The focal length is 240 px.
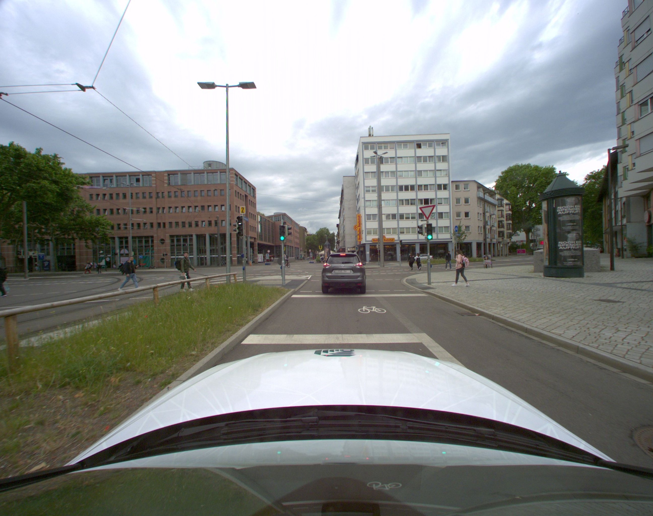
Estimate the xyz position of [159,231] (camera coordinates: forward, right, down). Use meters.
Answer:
(51.11, -35.98, -5.15)

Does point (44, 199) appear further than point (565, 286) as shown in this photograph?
Yes

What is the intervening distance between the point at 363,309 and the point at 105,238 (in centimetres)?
5354

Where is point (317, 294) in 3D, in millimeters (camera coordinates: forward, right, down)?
(9909, -562, 1502)

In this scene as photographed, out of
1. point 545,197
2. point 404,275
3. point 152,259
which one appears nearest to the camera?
point 545,197

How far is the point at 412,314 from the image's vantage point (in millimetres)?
6315

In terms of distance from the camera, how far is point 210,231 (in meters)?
50.8

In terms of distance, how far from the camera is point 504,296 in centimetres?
804

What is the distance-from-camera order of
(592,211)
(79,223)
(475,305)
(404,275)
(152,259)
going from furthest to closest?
(592,211) > (152,259) > (79,223) > (404,275) > (475,305)

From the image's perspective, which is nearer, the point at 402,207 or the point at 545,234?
the point at 545,234

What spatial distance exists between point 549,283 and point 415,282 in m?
5.67

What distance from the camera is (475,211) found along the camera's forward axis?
48.8m

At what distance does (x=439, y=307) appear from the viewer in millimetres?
7178

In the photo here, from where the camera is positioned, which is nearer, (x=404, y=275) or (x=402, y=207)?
(x=404, y=275)

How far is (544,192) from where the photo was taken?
1284cm

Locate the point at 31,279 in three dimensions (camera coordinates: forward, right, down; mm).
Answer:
(25763, -31561, 2419)

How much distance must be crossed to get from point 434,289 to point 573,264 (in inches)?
307

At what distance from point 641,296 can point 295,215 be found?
2615cm

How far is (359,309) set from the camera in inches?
272

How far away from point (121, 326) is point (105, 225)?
169 feet

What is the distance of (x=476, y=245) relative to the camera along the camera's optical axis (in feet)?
160

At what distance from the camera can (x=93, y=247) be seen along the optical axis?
5168cm

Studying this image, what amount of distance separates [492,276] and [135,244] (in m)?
62.8
